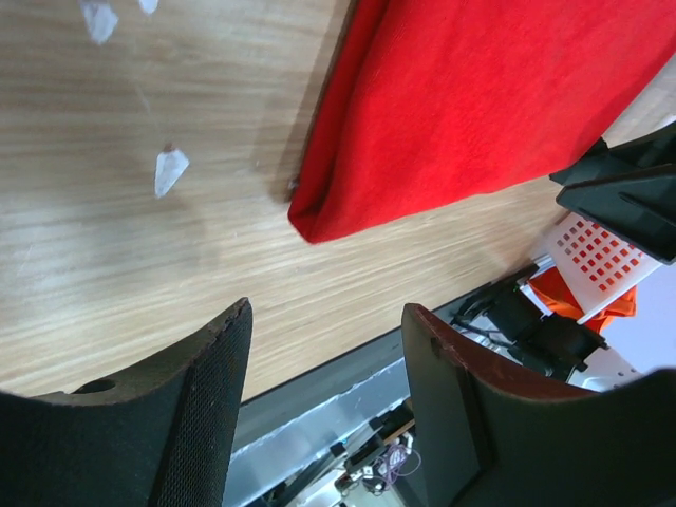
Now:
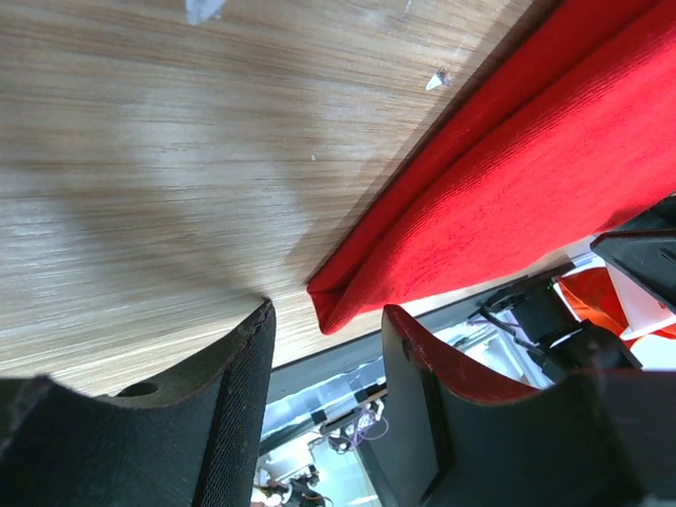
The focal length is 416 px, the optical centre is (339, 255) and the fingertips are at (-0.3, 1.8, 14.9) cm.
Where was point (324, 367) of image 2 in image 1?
[317, 386]
